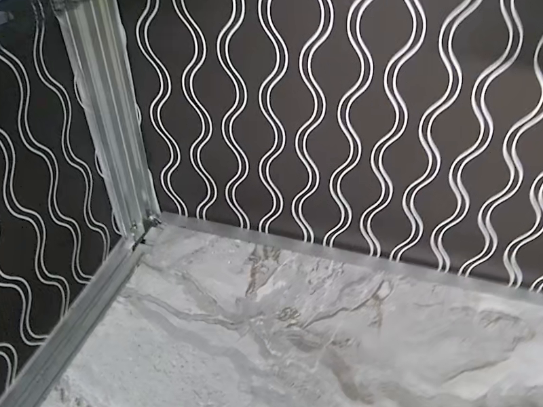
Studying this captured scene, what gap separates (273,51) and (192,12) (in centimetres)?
8.3

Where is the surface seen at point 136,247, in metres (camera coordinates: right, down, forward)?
(-0.153, 0.050, 0.547)

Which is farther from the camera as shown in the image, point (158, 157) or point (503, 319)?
point (158, 157)

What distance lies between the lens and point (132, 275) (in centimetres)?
48.9

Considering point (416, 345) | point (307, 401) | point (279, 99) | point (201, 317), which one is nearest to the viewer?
point (307, 401)

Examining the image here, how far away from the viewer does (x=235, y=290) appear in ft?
1.539

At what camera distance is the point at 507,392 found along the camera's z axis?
372 millimetres

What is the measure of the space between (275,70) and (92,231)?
0.879 ft

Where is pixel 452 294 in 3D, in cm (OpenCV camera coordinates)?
(19.4, 9.0, 46.1)

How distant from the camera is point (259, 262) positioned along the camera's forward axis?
50.0cm

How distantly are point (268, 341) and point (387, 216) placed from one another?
7.51 inches

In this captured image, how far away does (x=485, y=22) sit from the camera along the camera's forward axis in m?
0.382

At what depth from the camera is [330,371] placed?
15.52 inches

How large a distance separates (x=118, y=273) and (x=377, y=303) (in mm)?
283

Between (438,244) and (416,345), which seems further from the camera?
(438,244)

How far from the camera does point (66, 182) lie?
0.488 meters

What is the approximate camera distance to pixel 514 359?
398 millimetres

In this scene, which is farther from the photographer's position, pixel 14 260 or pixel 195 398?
pixel 14 260

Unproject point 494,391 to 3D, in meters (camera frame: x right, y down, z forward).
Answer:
(0.199, 0.156, 0.374)

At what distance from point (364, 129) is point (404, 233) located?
0.125 meters

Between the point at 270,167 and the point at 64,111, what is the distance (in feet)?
0.683

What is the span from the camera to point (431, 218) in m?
0.489

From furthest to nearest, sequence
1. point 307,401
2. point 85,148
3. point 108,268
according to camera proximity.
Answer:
point 108,268 > point 85,148 > point 307,401
